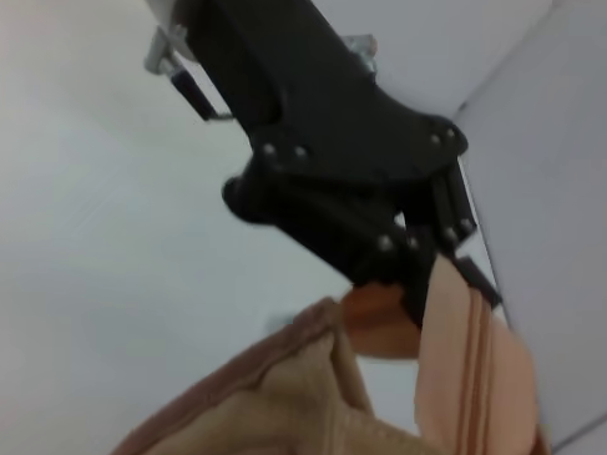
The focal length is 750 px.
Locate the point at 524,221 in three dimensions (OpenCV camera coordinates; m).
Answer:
(0.190, -0.005, 0.654)

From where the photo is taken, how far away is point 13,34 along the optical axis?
0.562 meters

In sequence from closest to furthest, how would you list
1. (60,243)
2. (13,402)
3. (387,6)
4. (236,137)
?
1. (13,402)
2. (60,243)
3. (236,137)
4. (387,6)

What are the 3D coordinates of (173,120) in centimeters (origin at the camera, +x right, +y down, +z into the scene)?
(-10.1, -8.4, 59.0)

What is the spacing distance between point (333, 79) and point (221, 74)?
37 millimetres

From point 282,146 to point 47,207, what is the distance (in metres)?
0.311

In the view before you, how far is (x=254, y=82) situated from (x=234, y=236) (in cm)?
31.5

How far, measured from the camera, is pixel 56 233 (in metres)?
0.460

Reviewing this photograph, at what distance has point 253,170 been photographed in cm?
19.7

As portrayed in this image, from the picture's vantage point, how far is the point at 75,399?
0.396 meters

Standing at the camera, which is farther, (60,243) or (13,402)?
(60,243)

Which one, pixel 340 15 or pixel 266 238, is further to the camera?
pixel 340 15

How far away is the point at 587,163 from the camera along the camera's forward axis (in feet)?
1.992

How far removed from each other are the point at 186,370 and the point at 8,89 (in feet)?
0.777

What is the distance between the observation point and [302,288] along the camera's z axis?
53.6cm

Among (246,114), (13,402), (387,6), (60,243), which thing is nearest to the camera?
(246,114)

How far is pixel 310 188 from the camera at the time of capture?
200 millimetres

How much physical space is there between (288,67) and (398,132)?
3.9 cm

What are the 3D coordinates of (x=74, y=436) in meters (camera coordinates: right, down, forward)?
(-0.115, 0.106, 0.383)

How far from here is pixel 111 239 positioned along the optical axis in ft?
1.573

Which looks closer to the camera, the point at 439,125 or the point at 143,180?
the point at 439,125

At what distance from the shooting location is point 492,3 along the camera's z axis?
0.729m

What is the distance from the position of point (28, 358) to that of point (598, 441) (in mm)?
370
